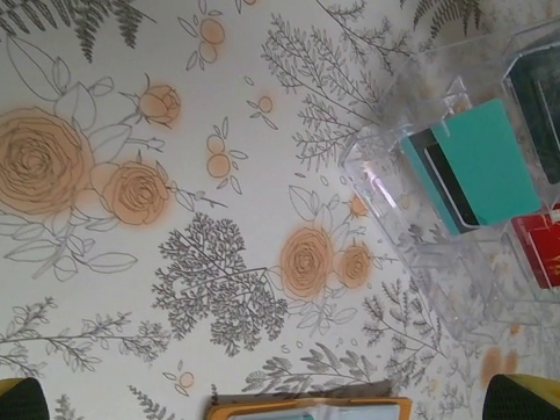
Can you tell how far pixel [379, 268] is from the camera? 29.8 cm
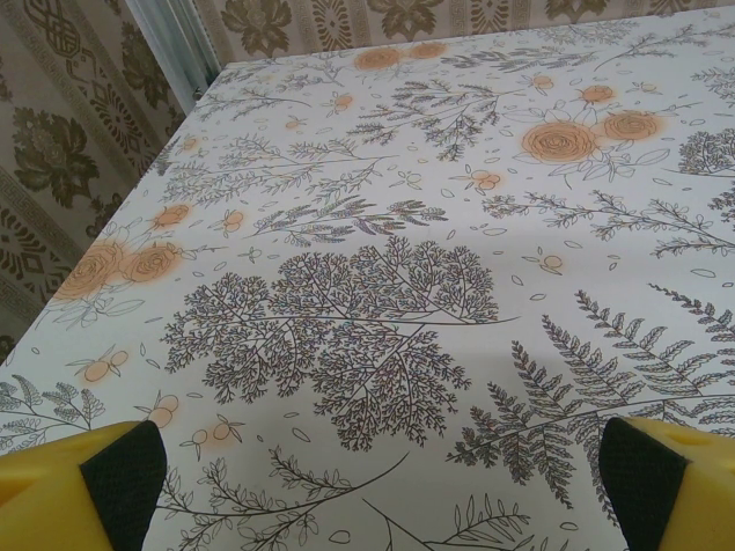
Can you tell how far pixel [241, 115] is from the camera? 35.0 cm
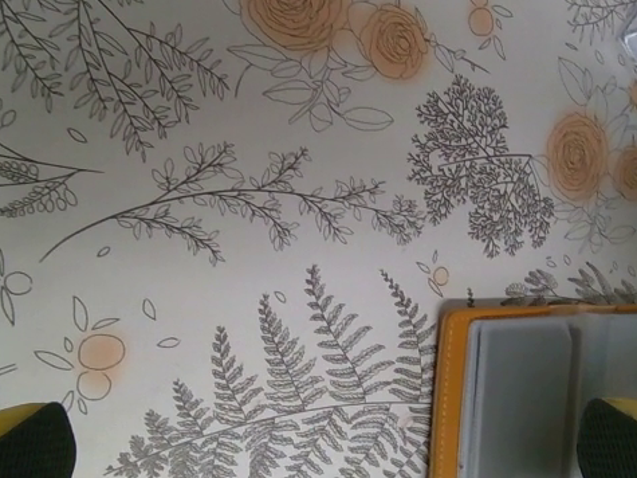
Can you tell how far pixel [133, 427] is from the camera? 15.9 cm
